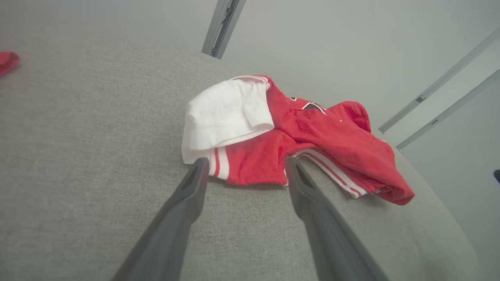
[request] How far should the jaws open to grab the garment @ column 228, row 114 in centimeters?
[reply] Maybe 5.4 cm.
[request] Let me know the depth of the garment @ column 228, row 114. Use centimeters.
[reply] It's 17.3 cm away.
